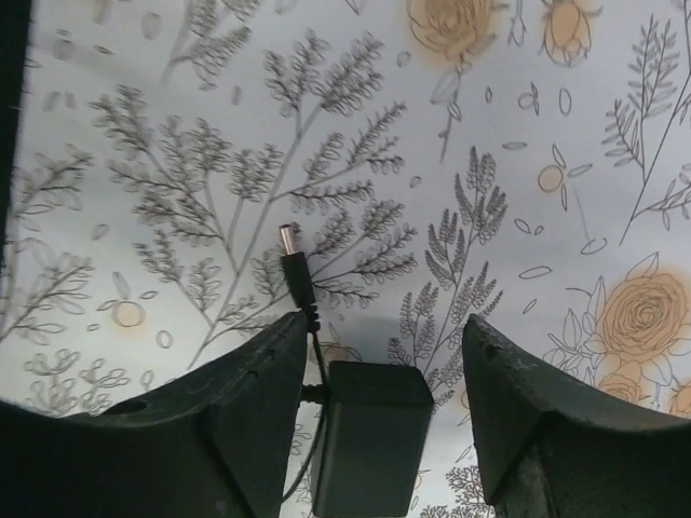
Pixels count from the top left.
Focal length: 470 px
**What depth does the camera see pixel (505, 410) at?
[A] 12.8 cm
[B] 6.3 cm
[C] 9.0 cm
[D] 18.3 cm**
[C] 9.0 cm

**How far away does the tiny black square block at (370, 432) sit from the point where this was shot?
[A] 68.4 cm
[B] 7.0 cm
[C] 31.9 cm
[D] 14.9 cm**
[D] 14.9 cm

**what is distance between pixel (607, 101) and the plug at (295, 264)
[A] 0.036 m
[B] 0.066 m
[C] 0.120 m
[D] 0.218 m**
[C] 0.120 m

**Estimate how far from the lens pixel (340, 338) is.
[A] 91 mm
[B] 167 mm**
[B] 167 mm

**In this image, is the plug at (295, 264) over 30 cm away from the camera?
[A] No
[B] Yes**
[A] No

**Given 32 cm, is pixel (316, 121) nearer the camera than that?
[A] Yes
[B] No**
[A] Yes

